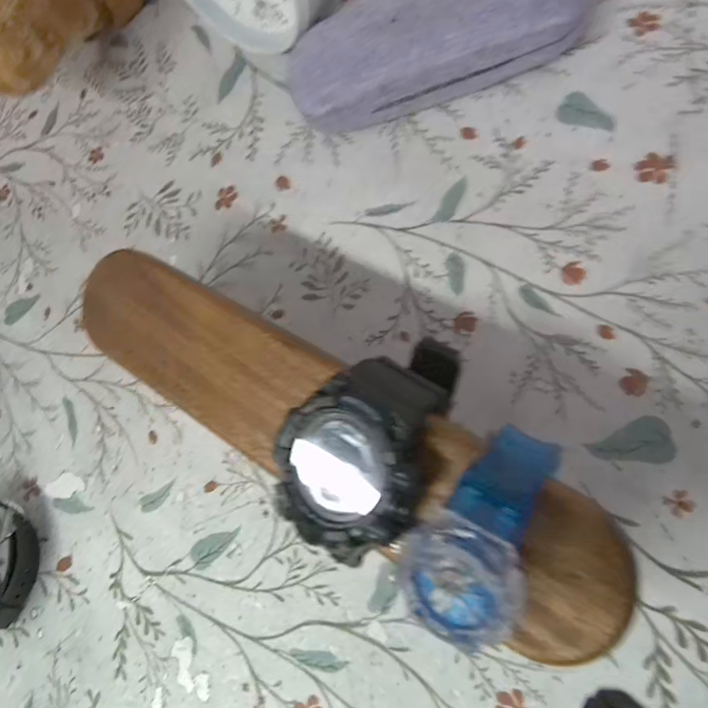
[request] What width must the gripper clear to close on the chunky black watch at pixel (349, 440), in cm? A rough figure will do.
[reply] About 5 cm
[request] Please report the distance between the lens and the brown wooden stand. In cm, please. A rough figure will do.
[reply] About 26 cm
[request] What's the distance from my viewpoint to the chunky black watch at pixel (349, 440), in cm? A rough figure will do.
[reply] About 21 cm
